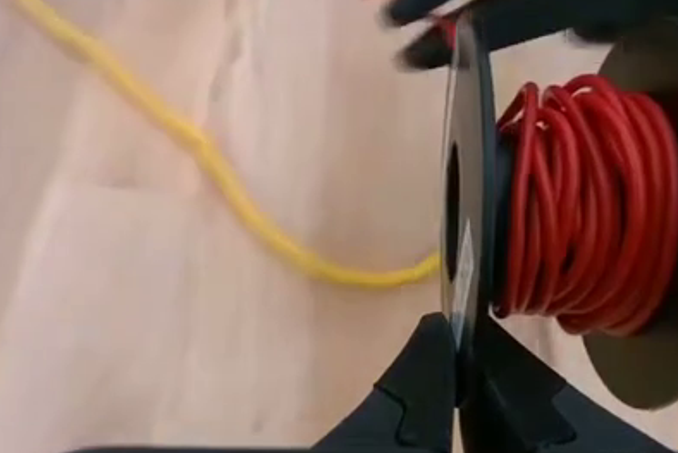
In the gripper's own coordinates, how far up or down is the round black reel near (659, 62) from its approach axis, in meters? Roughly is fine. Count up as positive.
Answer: +0.05
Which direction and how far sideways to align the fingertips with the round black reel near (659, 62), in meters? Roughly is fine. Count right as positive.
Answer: +0.04
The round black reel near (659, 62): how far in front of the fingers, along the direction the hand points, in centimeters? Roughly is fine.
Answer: 1
